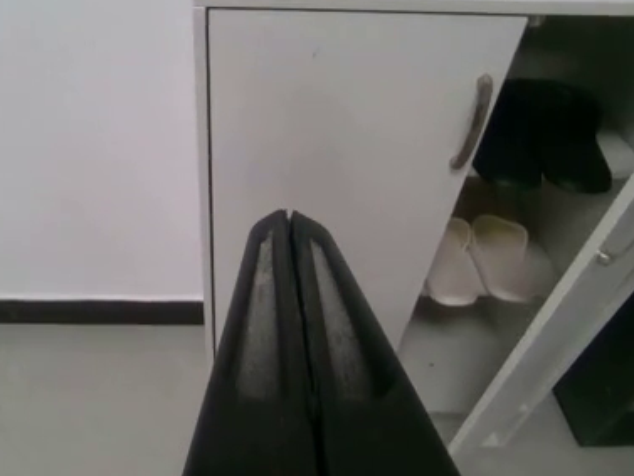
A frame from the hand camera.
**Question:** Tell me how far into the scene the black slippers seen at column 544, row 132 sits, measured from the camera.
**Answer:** approximately 69.7 centimetres

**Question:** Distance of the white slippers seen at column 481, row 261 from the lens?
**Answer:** approximately 84.3 centimetres

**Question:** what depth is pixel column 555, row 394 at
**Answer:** approximately 111.9 centimetres

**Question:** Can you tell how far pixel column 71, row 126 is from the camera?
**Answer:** approximately 77.3 centimetres

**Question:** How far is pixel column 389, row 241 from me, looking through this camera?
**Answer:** approximately 60.7 centimetres

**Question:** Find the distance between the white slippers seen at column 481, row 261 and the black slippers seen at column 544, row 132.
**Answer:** approximately 21.9 centimetres

